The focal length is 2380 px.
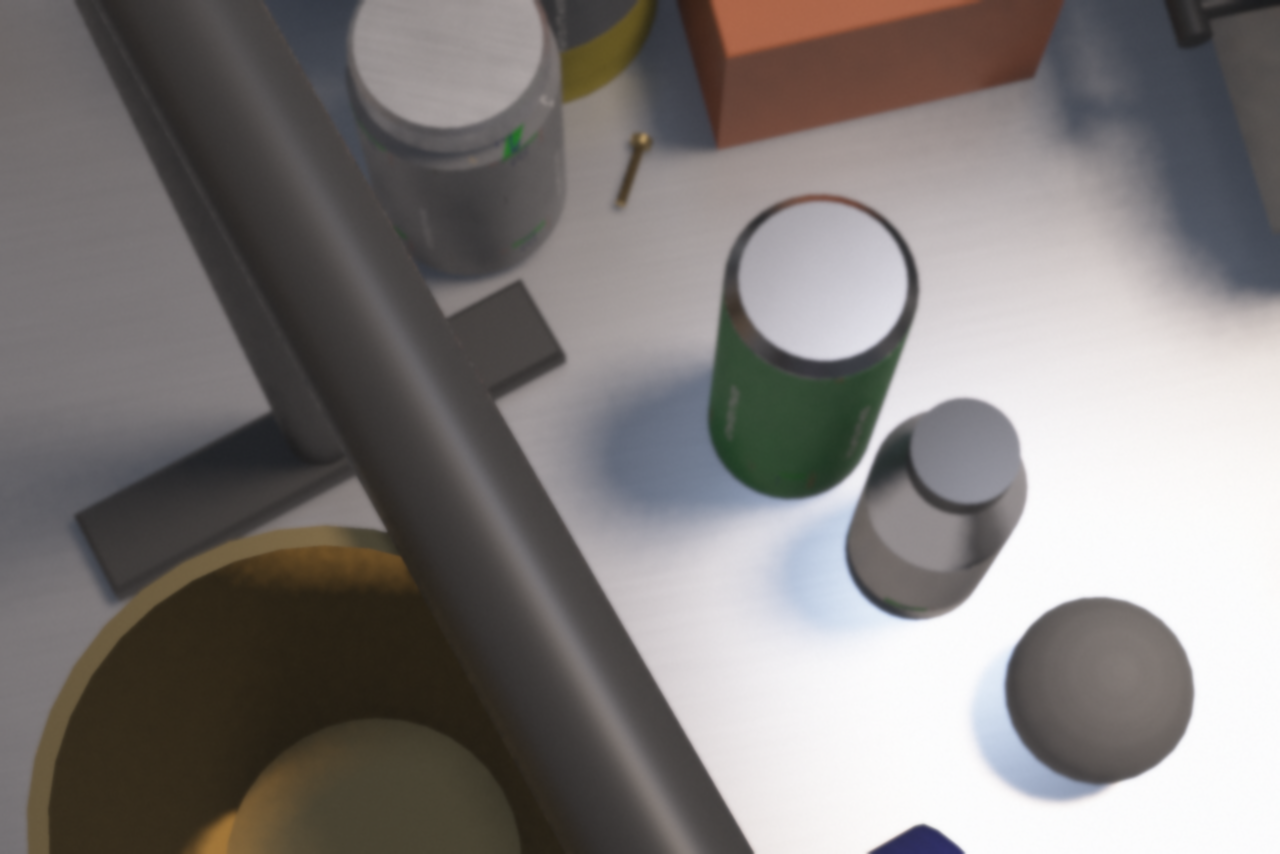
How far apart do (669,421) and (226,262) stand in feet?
0.734

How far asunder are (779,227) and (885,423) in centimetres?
14.1

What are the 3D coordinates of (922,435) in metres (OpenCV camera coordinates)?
(0.076, 0.002, 0.644)

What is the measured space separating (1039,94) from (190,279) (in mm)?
289

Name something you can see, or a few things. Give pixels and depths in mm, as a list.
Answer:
- can (808,343): 632 mm
- bolt (634,162): 786 mm

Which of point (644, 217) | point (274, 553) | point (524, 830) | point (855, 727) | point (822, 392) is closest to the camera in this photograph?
point (274, 553)

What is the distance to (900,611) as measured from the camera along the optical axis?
73.8 centimetres

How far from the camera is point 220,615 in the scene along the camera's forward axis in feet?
1.164

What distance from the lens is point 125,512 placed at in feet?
2.439

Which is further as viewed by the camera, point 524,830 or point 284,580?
point 524,830

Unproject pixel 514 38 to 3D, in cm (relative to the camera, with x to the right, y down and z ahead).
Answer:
(-3.6, -11.1, 67.9)

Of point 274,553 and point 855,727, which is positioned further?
point 855,727

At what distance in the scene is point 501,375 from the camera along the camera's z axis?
757 millimetres

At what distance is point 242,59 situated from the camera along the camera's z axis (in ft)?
1.124

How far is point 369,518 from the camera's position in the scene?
75.6 centimetres

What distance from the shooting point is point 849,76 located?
0.760m

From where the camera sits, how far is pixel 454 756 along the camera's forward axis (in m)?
0.411

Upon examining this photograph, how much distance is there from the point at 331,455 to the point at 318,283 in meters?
0.412
